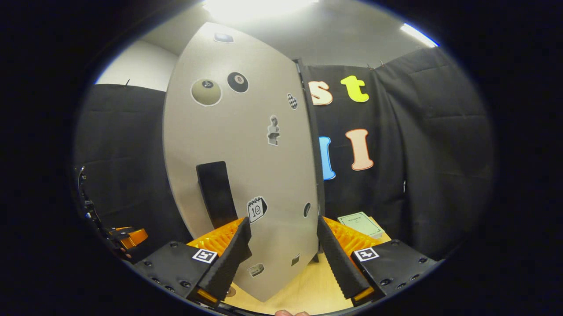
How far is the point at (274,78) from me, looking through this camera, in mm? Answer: 262 millimetres, roughly.
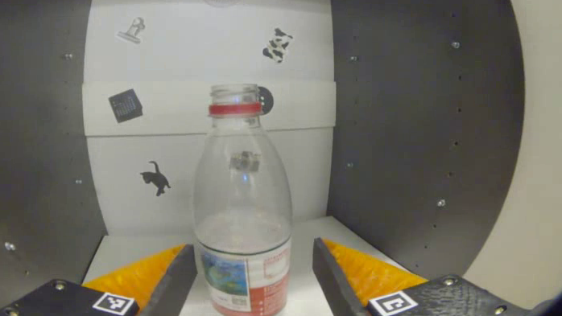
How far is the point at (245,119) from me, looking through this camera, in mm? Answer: 146 millimetres, roughly.
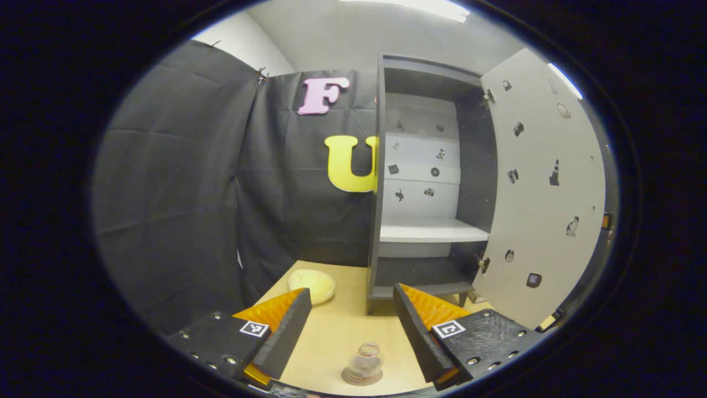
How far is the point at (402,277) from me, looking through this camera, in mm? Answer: 539 millimetres, roughly.
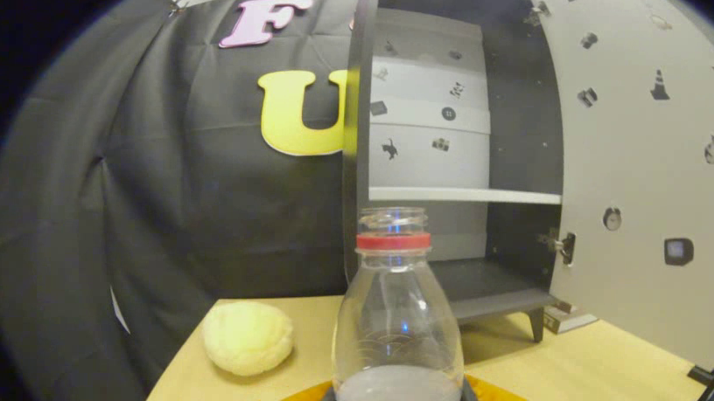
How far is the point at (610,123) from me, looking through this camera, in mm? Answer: 283 millimetres, roughly.
